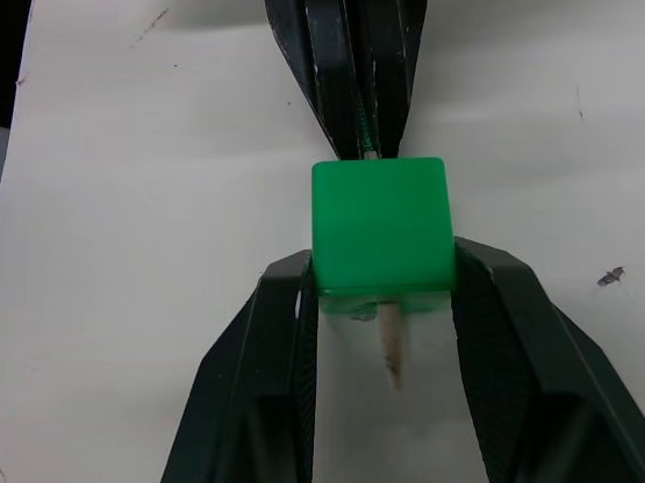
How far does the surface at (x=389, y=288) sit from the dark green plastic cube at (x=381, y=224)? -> 0.012m
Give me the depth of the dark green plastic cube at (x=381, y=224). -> 0.085m
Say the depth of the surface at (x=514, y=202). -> 0.108m
